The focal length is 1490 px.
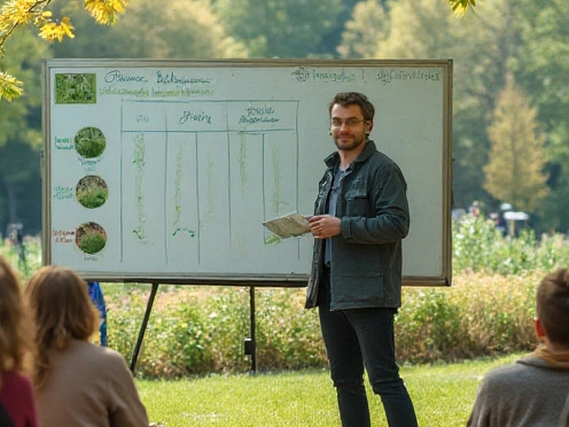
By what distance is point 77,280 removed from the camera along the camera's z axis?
5.17 m

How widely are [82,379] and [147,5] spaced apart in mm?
52506

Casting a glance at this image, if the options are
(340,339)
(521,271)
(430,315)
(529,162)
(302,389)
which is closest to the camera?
(340,339)

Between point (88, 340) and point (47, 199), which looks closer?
point (88, 340)

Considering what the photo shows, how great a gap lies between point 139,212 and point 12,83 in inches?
50.7

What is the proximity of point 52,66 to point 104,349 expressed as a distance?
500cm

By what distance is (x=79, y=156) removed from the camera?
10.1 meters

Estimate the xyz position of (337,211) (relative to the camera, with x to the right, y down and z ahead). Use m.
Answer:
(0.31, -0.01, 8.59)

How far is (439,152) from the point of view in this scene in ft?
31.8

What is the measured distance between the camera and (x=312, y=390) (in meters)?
13.5

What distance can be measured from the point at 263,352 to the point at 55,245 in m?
6.18

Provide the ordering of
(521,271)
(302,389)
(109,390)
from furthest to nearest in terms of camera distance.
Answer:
(521,271) > (302,389) > (109,390)

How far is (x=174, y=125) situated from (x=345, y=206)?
76.9 inches

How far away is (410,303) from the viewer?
17282 mm

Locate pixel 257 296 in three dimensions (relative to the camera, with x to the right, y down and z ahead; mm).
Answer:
(-313, 964, 17239)

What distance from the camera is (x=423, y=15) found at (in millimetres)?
59025

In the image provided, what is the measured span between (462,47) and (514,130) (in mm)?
9527

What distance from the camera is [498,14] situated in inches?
2626

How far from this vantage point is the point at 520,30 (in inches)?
2627

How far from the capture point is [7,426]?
171 inches

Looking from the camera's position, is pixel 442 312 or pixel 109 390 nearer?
pixel 109 390

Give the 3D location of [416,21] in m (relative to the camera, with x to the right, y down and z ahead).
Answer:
(5.18, -7.52, 58.76)

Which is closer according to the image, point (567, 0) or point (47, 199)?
point (47, 199)
